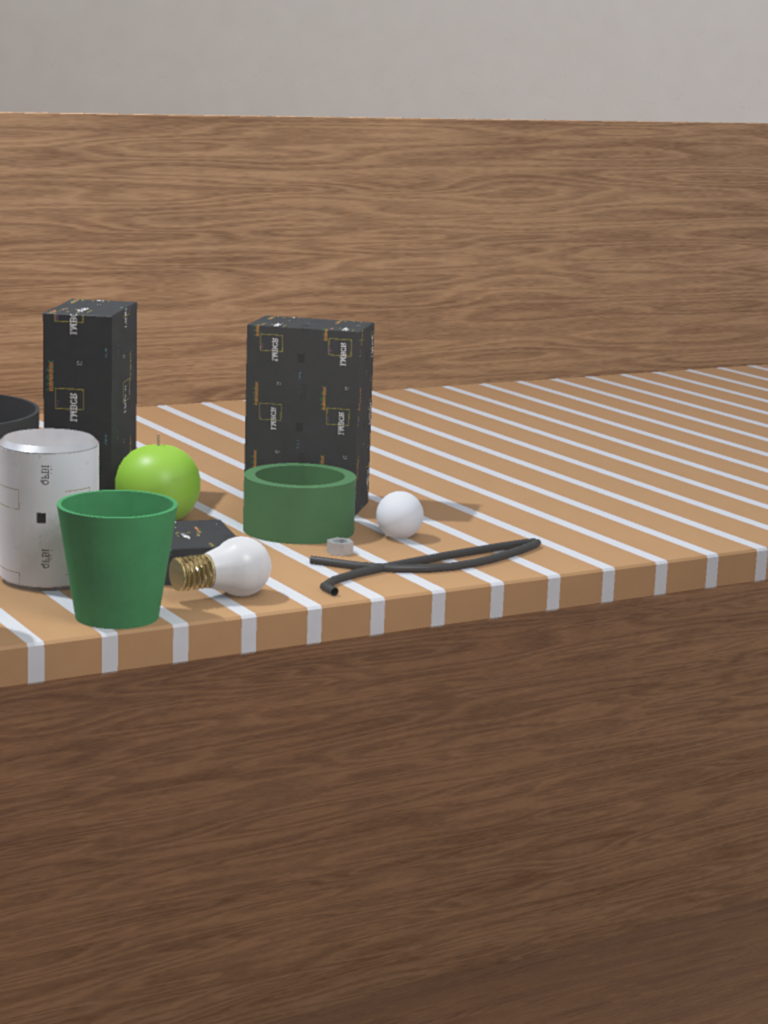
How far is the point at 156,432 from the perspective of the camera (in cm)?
201.6

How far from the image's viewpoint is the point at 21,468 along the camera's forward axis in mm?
1409

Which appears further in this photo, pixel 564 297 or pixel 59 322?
pixel 564 297

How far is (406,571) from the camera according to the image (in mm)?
1514

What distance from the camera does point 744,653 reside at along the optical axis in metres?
2.708

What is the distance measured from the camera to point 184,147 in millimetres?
2108

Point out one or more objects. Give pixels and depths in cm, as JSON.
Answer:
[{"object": "cup", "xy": [117, 555], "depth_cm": 132.5}]

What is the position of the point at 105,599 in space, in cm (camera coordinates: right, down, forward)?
(-19.4, 6.1, 133.8)

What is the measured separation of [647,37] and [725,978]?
1.872 metres

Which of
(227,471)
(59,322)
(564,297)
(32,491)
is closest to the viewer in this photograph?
(32,491)

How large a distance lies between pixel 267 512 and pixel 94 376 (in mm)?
193

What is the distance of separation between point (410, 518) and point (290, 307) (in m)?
0.676

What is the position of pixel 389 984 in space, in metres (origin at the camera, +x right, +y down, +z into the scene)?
(0.007, 0.618, 2.517)

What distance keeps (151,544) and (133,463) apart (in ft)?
0.953

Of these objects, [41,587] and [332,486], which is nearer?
[41,587]

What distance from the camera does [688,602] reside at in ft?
8.638

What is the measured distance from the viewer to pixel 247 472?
1.628 meters

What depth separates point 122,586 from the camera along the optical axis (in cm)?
133.5
